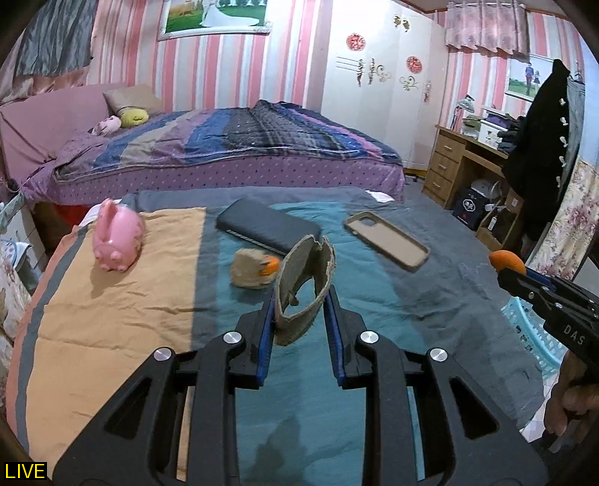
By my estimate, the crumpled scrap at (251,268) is 248 mm from the camera.
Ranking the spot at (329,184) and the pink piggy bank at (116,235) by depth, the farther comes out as the spot at (329,184).
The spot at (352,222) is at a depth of 403 mm.
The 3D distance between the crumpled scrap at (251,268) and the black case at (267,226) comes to 104 mm.
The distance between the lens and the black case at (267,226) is 339 mm.
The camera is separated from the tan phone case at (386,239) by 365 mm.
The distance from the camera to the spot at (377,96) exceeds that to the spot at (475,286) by 1701 mm.
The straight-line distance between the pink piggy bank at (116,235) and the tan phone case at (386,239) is 399 mm.
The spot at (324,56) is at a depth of 1778 mm.
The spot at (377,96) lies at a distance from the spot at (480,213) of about 1533 mm.
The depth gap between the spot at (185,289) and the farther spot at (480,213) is 1265 mm.
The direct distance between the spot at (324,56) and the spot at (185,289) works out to 2452 mm.
